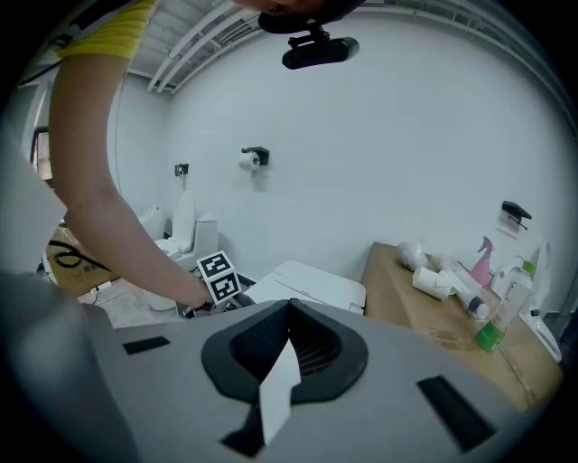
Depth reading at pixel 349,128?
Depth: 0.587 metres.

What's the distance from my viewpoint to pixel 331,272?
That's 0.791 metres.

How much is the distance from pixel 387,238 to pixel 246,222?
Approximately 0.929 metres.

